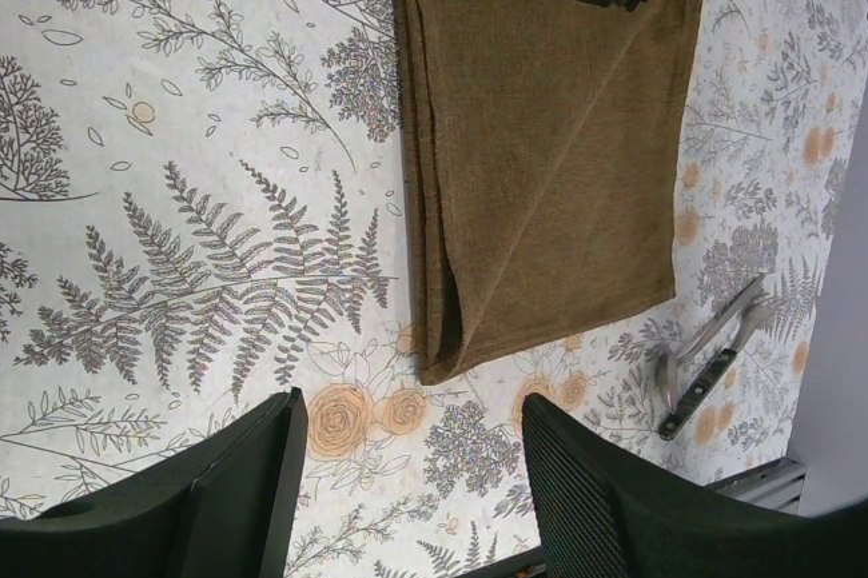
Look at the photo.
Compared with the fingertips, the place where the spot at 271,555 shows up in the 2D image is lower.
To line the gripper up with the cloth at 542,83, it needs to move 7.0cm right.
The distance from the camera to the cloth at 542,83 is 31.4cm.
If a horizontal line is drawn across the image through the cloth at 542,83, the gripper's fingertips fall below it.
